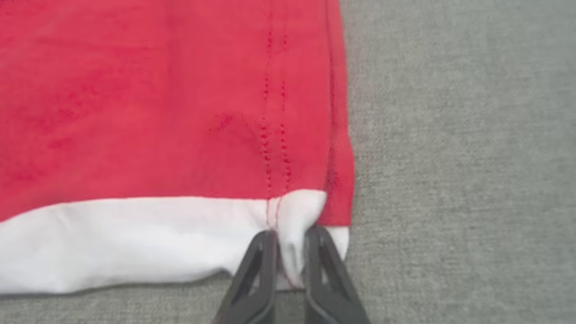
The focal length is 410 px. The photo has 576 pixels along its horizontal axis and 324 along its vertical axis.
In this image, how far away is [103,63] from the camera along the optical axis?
14.1 cm

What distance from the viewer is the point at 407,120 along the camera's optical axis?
0.359 ft

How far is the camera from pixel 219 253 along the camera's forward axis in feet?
0.323

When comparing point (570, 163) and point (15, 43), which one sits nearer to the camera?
point (570, 163)

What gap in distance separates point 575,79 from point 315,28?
0.240 feet

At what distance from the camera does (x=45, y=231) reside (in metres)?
0.107

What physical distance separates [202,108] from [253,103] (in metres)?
0.015

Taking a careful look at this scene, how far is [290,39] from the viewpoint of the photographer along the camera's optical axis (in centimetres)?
13.2

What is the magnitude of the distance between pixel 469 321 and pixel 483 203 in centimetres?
2.7

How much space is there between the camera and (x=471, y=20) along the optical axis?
0.126m

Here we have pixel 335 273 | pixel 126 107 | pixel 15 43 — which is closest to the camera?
pixel 335 273

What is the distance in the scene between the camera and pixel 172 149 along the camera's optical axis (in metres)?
0.116

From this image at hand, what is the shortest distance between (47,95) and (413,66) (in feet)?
0.376

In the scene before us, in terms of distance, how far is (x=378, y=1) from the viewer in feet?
0.455

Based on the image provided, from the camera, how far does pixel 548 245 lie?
3.38 inches

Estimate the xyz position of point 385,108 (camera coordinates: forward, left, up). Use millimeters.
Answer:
(113, -26, 14)

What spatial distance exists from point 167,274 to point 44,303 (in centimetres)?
3.3

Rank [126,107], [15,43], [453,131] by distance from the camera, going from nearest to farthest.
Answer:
1. [453,131]
2. [126,107]
3. [15,43]

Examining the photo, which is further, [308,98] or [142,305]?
[308,98]

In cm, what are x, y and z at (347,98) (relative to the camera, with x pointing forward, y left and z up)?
(11.8, -1.6, 1.8)

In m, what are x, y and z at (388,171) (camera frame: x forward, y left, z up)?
(0.102, -0.025, -0.003)

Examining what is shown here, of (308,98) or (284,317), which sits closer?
(284,317)
